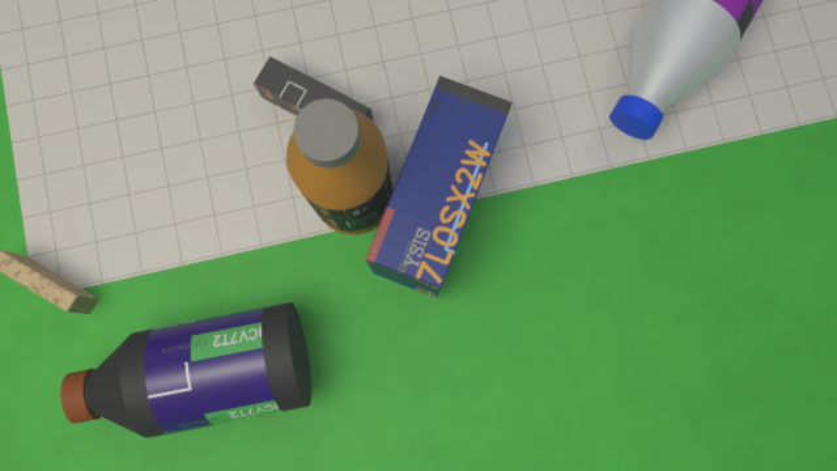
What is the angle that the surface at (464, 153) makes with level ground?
0 deg
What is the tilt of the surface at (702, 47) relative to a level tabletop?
33 deg
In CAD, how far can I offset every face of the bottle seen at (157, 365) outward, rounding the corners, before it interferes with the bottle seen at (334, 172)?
5.4 centimeters
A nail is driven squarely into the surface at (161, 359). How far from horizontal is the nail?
69 deg
